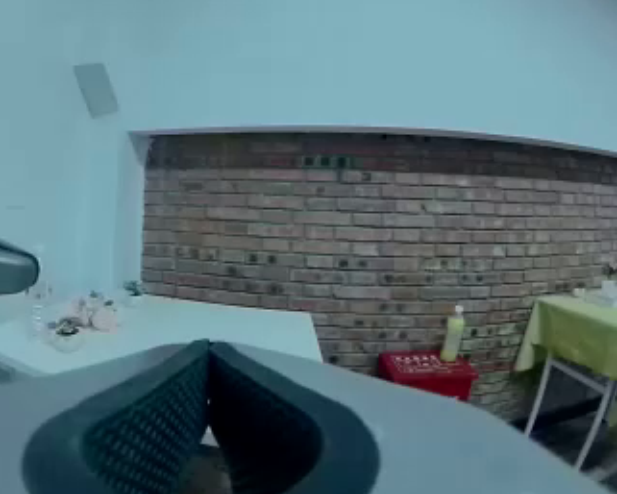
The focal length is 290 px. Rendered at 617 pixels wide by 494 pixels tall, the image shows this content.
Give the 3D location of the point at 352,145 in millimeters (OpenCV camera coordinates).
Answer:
(195, -411, 1190)

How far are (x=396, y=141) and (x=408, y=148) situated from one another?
0.06 m

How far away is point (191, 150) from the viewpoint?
112.7cm

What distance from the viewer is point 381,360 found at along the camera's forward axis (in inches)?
48.42

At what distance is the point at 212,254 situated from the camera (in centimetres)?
117.7

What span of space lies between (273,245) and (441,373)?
81.7cm

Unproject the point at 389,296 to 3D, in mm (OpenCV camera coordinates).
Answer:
(335, 206, 1258)

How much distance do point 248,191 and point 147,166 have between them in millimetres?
486

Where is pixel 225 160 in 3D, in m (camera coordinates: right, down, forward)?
(-0.335, -0.363, 1.147)

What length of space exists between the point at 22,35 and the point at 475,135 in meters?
1.68

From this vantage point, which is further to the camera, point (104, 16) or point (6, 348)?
point (104, 16)

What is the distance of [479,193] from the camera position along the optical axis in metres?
1.26

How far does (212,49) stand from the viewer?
94.6cm

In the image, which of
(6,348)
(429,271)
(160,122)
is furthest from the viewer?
(429,271)

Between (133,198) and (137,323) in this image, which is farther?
(133,198)

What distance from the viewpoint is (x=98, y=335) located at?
0.58 metres

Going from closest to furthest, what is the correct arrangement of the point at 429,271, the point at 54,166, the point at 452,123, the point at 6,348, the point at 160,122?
the point at 6,348 → the point at 54,166 → the point at 160,122 → the point at 452,123 → the point at 429,271

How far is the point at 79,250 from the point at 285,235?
0.83 meters

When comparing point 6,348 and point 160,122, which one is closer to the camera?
point 6,348

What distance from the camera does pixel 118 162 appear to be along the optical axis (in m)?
0.92

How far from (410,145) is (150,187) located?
114.0cm

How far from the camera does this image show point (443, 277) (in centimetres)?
127.3

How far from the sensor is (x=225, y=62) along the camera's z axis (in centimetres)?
96.0
